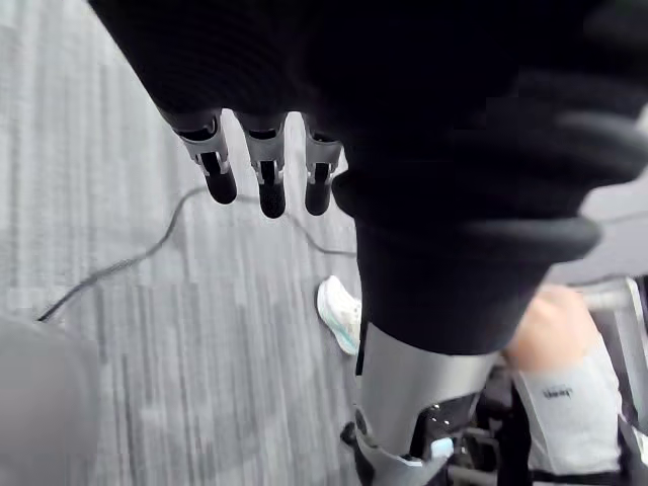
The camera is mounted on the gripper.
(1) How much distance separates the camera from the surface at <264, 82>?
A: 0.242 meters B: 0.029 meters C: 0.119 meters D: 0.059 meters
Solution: D
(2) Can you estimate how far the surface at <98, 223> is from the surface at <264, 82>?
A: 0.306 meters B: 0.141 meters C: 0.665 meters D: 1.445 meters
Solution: C
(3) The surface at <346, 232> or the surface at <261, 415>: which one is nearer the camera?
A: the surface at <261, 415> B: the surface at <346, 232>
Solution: A
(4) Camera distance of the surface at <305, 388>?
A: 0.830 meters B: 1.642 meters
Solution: A
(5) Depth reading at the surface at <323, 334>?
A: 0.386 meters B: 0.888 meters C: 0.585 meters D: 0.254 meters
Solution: B
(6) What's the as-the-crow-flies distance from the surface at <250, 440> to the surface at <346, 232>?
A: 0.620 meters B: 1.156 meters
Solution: A
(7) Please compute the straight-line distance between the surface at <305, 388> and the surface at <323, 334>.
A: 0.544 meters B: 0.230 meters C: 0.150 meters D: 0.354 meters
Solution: C
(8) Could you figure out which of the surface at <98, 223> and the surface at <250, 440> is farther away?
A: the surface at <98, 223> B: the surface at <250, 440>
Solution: B
